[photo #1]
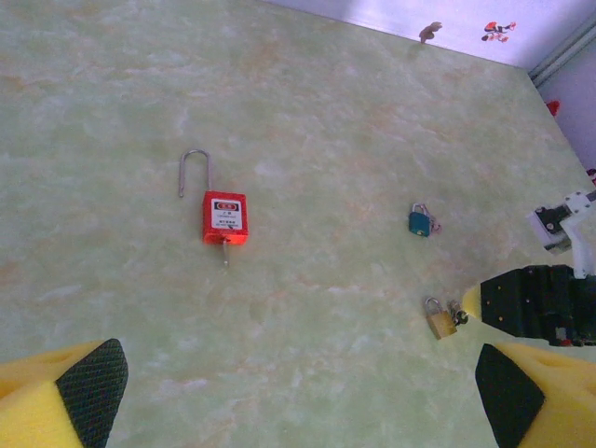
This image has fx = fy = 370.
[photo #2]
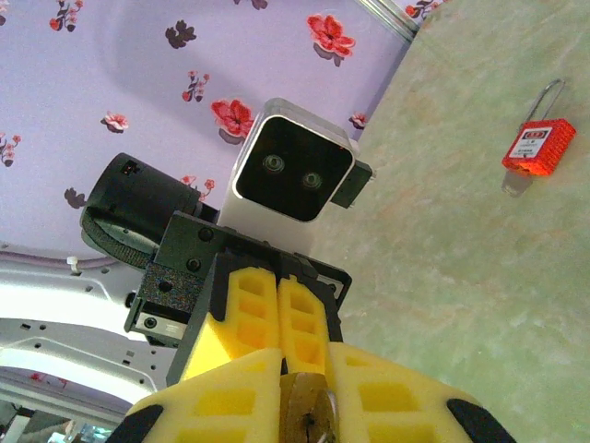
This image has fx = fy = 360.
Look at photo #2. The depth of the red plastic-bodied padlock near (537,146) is 12.0in.
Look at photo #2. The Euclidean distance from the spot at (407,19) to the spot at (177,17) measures 19.3in.
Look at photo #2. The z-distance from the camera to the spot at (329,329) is 5.4in.
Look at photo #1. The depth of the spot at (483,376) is 3.9in.
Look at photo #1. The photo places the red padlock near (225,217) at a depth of 13.1in.
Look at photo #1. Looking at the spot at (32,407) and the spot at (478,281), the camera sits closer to the spot at (32,407).
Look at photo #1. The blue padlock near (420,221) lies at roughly 17.2in from the camera.
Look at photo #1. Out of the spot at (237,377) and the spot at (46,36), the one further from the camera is the spot at (46,36).
